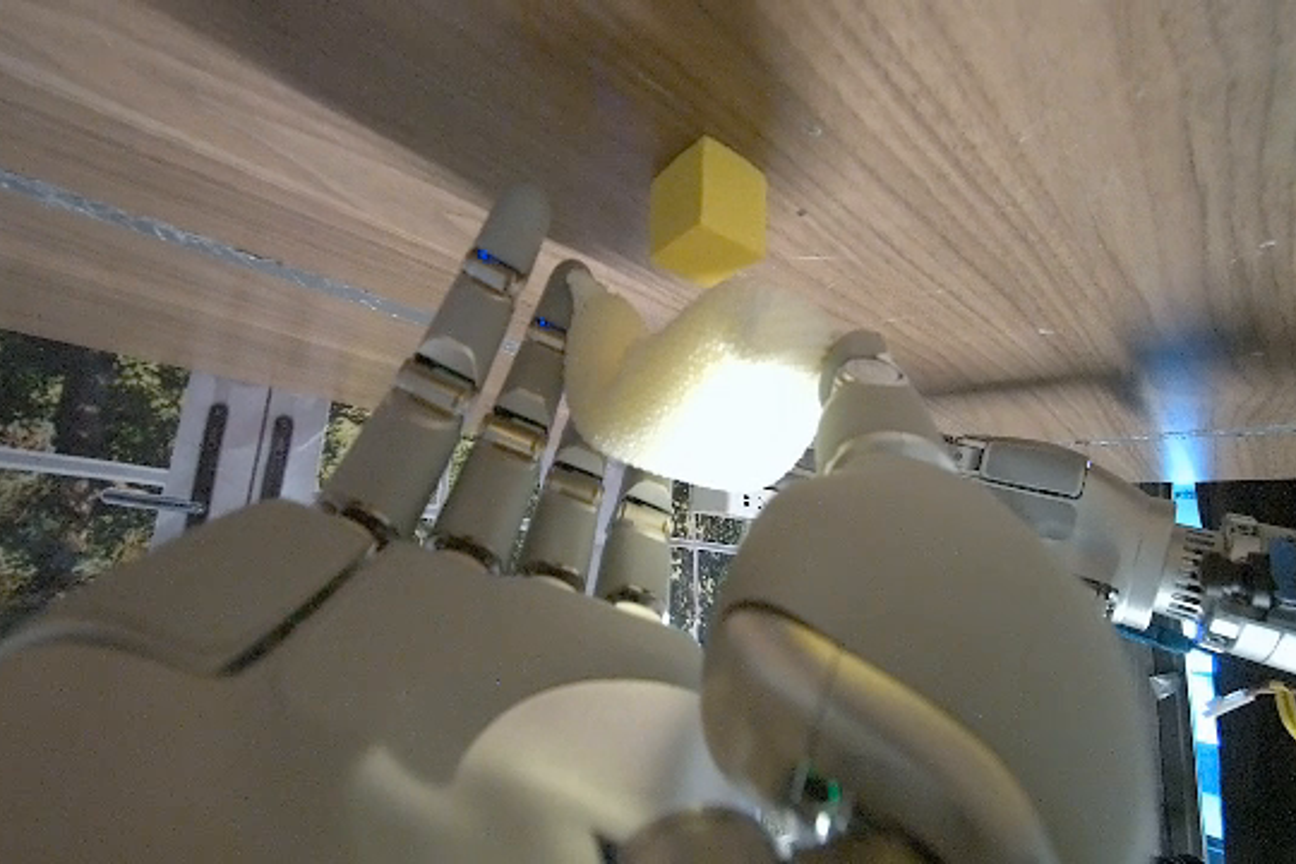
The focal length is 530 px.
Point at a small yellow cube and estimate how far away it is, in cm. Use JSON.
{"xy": [711, 202], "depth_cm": 14.2}
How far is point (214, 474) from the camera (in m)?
0.43
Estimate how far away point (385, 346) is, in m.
0.33
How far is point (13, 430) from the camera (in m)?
0.36
